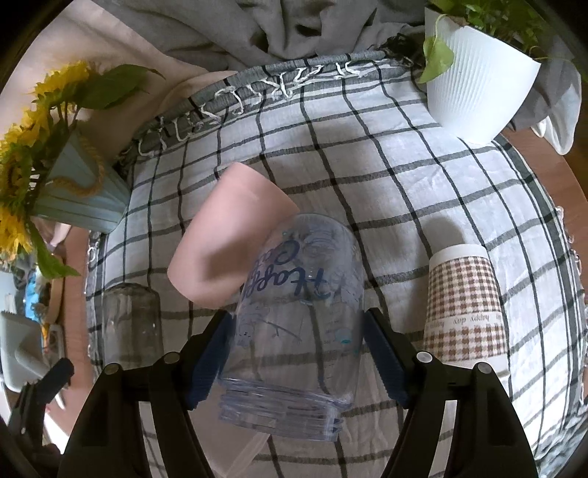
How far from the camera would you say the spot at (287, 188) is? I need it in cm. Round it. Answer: 22 cm
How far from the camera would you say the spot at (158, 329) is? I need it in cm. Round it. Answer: 21 cm
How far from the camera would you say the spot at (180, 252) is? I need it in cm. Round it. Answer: 16 cm
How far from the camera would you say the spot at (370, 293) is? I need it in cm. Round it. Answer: 18 cm
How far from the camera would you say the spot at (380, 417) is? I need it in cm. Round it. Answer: 14 cm
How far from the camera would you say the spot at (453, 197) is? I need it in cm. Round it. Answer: 18 cm
